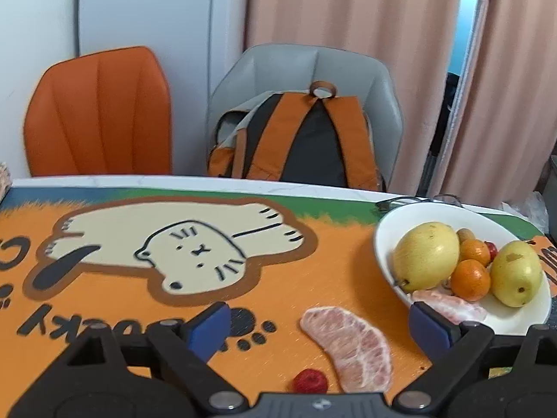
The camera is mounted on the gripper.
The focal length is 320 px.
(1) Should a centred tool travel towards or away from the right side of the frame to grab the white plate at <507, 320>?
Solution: towards
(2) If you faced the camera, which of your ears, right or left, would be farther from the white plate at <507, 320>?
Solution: right
